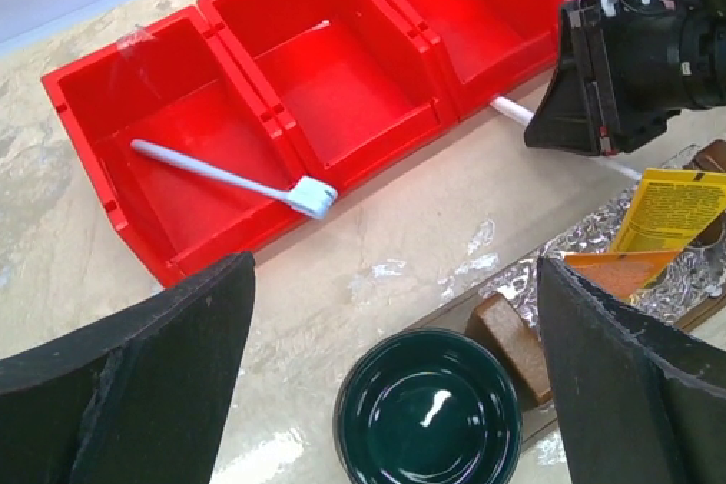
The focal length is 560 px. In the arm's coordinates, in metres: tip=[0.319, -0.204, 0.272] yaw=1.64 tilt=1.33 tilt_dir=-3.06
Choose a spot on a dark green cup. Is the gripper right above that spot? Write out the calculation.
Dark green cup: at (426, 420)
Going straight down, the gripper lands at: (415, 378)
Error right in the picture ≈ 0.007 m
Error up in the picture ≈ -0.020 m
Picture right, in the arm's axes = (cos(yaw), sin(yaw)) = (cos(1.64), sin(1.64)) = (-0.069, 0.998)
Picture up, in the arm's axes = (-sin(yaw), cos(yaw)) = (-0.998, -0.069)
Move = error right × picture right + error up × picture up = 0.007 × (-0.069, 0.998) + (-0.020) × (-0.998, -0.069) = (0.019, 0.008) m
Target = tip + move = (0.319, -0.204) + (0.019, 0.008) = (0.338, -0.196) m
Length of the move = √(0.019² + 0.008²) = 0.021 m
Lined up (within 0.02 m)? 0.021 ≥ 0.02, so no
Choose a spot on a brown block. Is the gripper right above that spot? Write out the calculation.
Brown block: at (496, 327)
Going straight down, the gripper lands at: (415, 378)
Error right in the picture ≈ 0.043 m
Error up in the picture ≈ 0.020 m
Picture right, in the arm's axes = (cos(yaw), sin(yaw)) = (cos(1.64), sin(1.64)) = (-0.069, 0.998)
Picture up, in the arm's axes = (-sin(yaw), cos(yaw)) = (-0.998, -0.069)
Move = error right × picture right + error up × picture up = 0.043 × (-0.069, 0.998) + 0.020 × (-0.998, -0.069) = (-0.023, 0.042) m
Target = tip + move = (0.319, -0.204) + (-0.023, 0.042) = (0.296, -0.162) m
Length of the move = √((-0.023)² + 0.042²) = 0.048 m
Lined up (within 0.02 m)? 0.048 ≥ 0.02, so no
